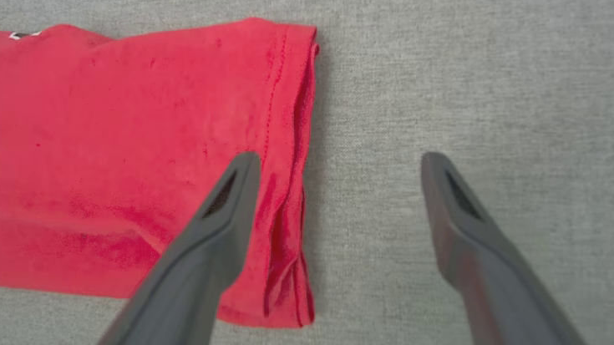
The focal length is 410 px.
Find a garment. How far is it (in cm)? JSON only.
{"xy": [77, 152], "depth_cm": 19.6}
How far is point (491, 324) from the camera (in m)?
0.066
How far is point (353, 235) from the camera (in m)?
0.174
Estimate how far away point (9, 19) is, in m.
0.237
